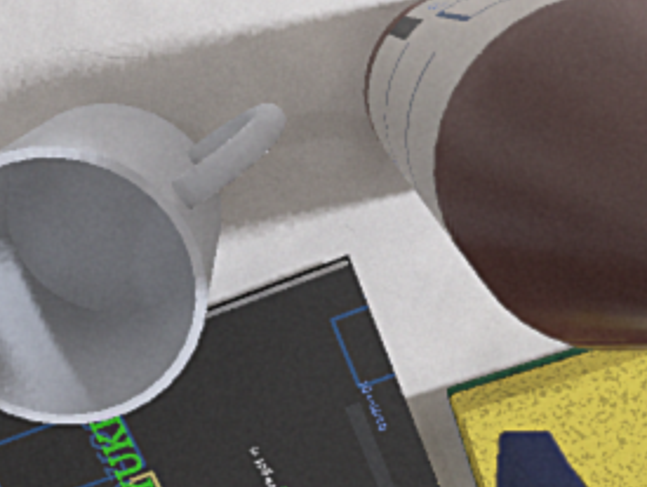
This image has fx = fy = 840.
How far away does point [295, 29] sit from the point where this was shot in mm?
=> The depth of point [295, 29] is 299 mm.
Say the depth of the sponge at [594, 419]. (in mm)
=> Relative to the camera, the sponge at [594, 419] sits at a depth of 325 mm.
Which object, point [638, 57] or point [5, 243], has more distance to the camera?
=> Of point [638, 57] and point [5, 243], the one farther from the camera is point [5, 243].
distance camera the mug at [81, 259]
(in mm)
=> The picture puts the mug at [81, 259] at a depth of 314 mm.
